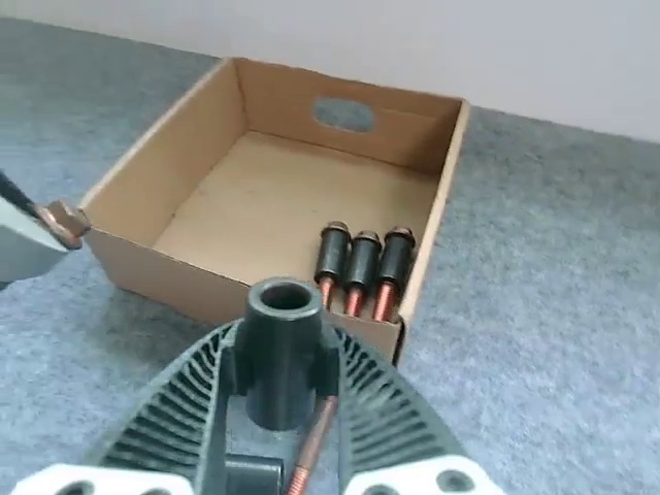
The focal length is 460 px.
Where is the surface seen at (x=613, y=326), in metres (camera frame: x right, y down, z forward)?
(0.161, 0.046, 0.274)

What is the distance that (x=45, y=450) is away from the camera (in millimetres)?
238

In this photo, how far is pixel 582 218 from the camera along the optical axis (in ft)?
1.069

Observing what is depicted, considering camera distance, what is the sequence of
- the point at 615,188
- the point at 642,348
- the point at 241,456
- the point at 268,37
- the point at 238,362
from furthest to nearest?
1. the point at 268,37
2. the point at 615,188
3. the point at 642,348
4. the point at 241,456
5. the point at 238,362

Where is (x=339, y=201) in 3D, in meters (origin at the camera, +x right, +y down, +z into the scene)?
(0.001, -0.033, 0.338)

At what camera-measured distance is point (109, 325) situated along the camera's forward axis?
28.7 cm

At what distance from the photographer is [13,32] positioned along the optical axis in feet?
1.820

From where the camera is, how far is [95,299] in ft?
0.983

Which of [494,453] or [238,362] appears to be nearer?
[238,362]

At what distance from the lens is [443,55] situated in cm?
40.4

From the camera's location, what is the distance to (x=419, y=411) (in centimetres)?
9.1

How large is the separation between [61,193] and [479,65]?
357mm

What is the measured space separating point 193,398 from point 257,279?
7.98 inches

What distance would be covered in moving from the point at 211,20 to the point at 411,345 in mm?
386

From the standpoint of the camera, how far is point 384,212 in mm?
331

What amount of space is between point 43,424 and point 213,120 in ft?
0.729

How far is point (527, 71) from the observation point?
1.273 feet

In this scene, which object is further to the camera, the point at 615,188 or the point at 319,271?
the point at 615,188

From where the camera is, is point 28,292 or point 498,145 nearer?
point 28,292

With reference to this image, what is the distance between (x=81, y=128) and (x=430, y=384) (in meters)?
0.376

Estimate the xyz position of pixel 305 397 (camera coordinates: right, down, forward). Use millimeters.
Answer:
(-8, 38, 119)

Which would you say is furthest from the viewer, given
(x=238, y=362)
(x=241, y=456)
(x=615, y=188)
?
(x=615, y=188)

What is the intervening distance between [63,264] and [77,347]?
0.239 feet
